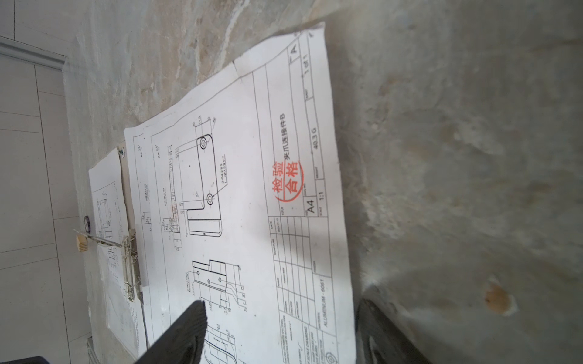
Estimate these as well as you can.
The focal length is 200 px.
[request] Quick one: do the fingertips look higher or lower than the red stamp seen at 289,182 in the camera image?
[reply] lower
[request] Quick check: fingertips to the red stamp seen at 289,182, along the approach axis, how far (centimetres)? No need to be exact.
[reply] 5cm
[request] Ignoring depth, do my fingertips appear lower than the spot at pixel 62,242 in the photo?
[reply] yes
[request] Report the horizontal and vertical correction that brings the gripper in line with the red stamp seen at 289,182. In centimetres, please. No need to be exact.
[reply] 1cm right / 4cm up
